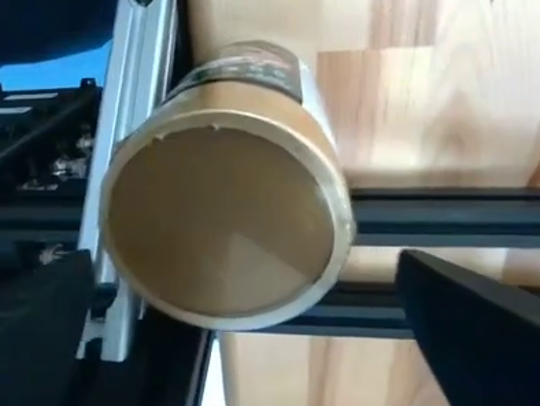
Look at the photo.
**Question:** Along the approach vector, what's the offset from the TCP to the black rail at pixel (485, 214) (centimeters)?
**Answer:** About 7.8 centimeters

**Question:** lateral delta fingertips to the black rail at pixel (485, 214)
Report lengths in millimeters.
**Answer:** 106 millimeters right

